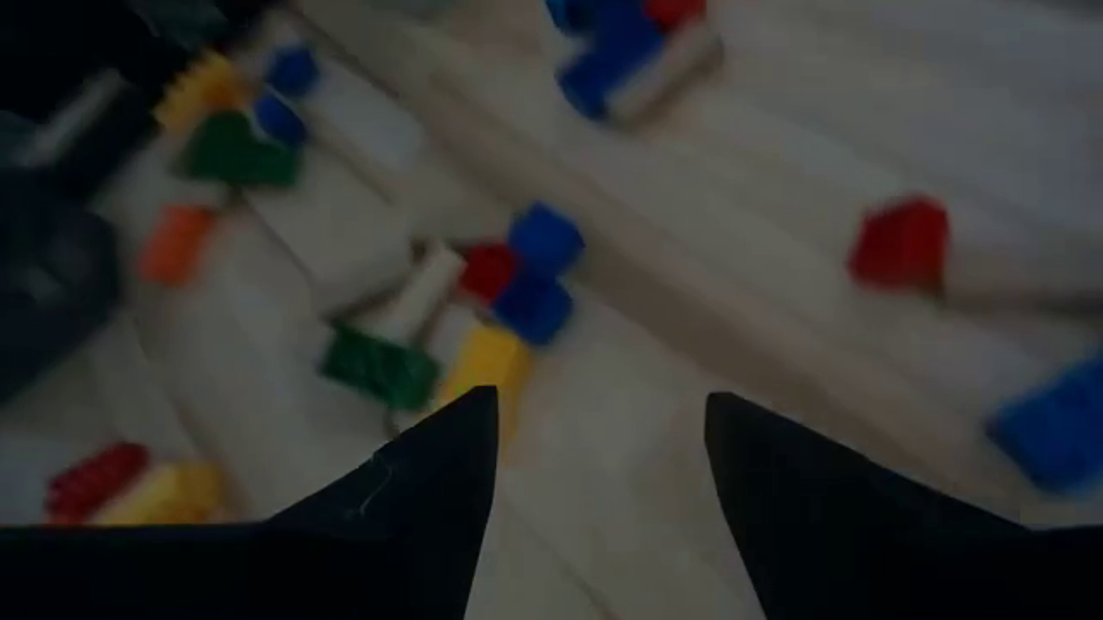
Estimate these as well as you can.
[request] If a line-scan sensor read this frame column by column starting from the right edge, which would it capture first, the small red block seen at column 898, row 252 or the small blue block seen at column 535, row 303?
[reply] the small red block
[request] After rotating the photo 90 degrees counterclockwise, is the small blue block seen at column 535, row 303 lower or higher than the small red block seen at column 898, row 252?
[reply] lower
